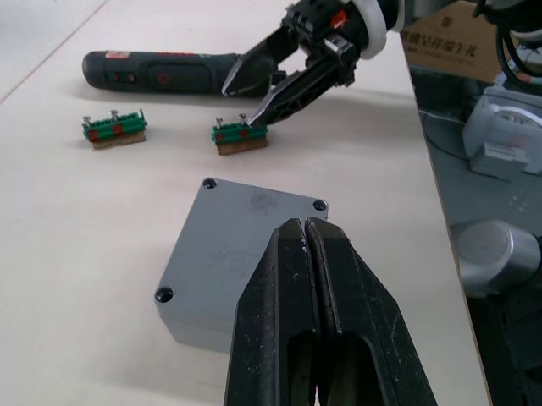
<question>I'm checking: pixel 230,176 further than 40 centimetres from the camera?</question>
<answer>nope</answer>
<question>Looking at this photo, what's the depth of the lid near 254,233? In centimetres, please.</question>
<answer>16.6</answer>
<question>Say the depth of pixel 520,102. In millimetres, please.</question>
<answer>1177</answer>
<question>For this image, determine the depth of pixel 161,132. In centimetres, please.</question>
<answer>28.8</answer>
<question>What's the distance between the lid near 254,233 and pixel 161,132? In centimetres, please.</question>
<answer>16.7</answer>
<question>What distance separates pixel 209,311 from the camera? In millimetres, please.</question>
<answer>140</answer>
